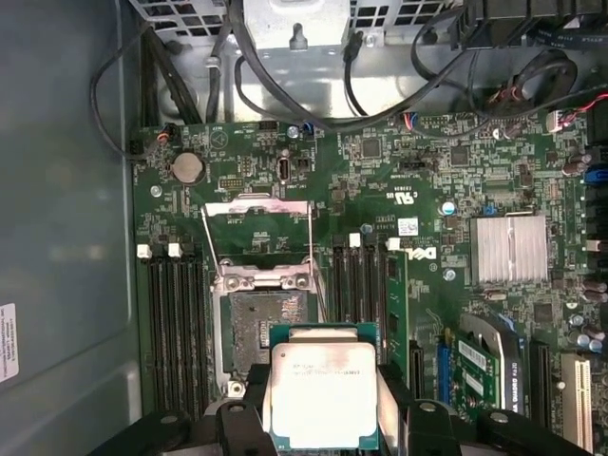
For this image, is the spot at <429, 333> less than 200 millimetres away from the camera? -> Nope.
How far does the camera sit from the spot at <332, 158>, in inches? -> 9.9
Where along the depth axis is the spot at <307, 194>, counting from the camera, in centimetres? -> 25.2
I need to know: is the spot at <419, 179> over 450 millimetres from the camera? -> Nope.
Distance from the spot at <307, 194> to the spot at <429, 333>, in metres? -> 0.124
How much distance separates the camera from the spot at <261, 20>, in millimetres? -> 171
